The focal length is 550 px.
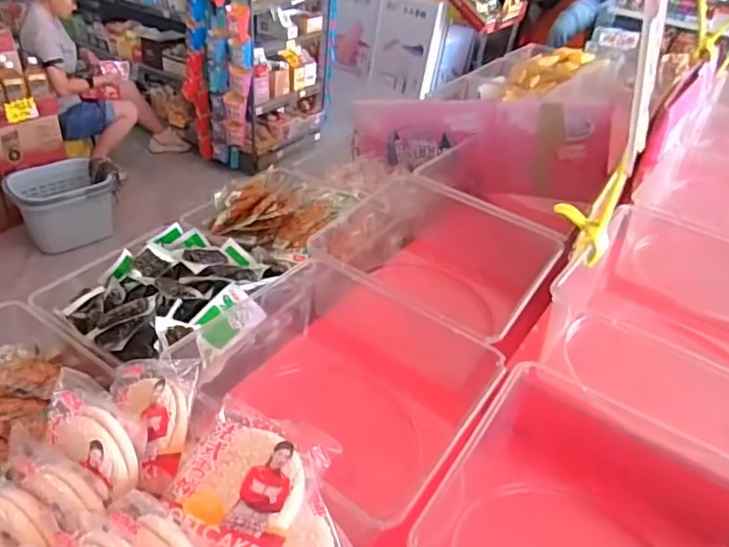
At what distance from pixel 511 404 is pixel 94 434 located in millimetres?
507

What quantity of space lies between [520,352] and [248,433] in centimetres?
43.0

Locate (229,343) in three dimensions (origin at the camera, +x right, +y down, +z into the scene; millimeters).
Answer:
(-192, 100, 762)

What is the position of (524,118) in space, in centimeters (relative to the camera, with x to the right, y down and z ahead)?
(31.3, -30.8, 119.0)

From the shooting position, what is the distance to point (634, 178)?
41.40 inches

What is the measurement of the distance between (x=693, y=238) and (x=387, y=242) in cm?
50.0

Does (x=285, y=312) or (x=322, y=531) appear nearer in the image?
(x=322, y=531)

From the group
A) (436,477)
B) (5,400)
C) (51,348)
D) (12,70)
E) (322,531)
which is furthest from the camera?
(12,70)

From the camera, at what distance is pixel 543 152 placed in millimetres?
1213

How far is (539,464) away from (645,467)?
0.122m

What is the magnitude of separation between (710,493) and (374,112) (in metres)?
1.049

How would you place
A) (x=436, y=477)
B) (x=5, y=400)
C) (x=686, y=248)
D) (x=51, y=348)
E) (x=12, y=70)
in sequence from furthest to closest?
(x=12, y=70) → (x=686, y=248) → (x=51, y=348) → (x=5, y=400) → (x=436, y=477)

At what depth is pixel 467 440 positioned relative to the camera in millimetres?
551

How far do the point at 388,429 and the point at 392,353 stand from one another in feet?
0.455

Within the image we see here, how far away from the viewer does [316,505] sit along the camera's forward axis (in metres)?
0.468

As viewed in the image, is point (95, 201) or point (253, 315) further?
point (95, 201)

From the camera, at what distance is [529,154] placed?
1.225m

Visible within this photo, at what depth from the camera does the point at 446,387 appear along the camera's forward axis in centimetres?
83.1

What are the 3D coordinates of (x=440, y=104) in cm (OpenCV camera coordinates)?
(16.1, -37.3, 129.7)

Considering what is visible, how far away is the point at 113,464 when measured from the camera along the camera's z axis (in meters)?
0.456

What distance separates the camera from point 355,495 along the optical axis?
71.5 centimetres

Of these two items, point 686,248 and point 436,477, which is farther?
point 686,248

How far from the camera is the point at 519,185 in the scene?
126.4 centimetres
